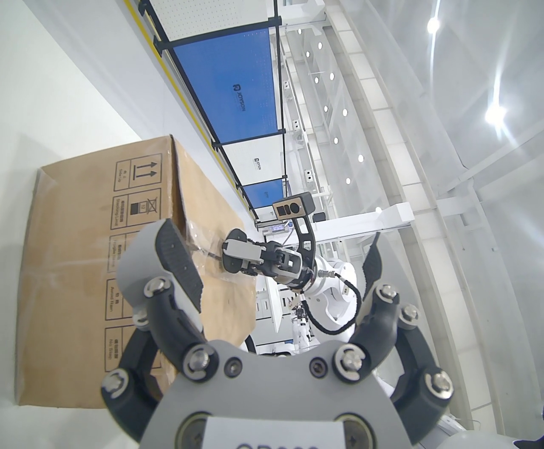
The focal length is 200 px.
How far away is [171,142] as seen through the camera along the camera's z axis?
198 millimetres

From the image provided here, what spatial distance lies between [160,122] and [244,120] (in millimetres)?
1390

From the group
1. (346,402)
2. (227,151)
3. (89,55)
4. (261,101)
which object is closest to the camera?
(346,402)

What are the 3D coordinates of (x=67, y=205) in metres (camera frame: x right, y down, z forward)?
(-0.211, -0.020, 0.192)

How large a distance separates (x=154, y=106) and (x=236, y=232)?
1.926 m

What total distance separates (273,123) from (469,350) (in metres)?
6.454

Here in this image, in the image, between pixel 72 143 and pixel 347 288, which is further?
pixel 347 288

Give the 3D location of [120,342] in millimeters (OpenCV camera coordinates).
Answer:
(-123, 93, 153)

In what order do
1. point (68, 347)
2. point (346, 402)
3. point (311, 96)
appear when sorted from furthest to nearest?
point (311, 96)
point (68, 347)
point (346, 402)

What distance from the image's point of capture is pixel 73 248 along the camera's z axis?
18.1 centimetres

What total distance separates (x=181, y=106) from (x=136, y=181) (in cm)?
252.1

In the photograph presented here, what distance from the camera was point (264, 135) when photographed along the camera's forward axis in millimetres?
3159

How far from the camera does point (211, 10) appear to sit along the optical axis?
1596 mm

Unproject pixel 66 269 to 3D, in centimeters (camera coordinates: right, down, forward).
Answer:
(-19.7, 4.2, 17.7)

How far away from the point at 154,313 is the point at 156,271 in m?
0.015

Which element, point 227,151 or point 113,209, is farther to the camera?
point 227,151

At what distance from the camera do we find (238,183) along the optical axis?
4.394 m

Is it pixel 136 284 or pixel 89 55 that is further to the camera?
pixel 89 55

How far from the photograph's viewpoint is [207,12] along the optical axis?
1601 millimetres

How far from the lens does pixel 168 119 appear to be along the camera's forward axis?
1.841m

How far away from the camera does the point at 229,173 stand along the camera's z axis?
394.5cm

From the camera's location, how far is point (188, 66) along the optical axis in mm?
2007

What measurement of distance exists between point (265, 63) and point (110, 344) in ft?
8.794
